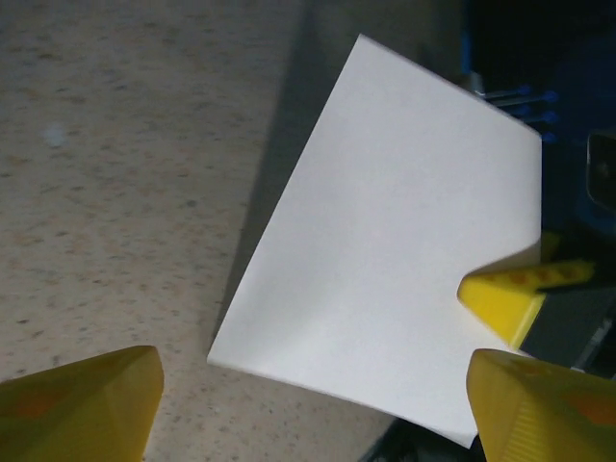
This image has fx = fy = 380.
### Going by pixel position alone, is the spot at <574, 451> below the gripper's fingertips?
Yes.

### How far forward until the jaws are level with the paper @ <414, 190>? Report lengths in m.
It's 0.111 m.

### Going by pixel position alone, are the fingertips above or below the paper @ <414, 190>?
The fingertips appear below the paper @ <414, 190> in the 2D image.

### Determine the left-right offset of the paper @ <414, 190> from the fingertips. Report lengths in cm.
Something like 5.0 cm right.

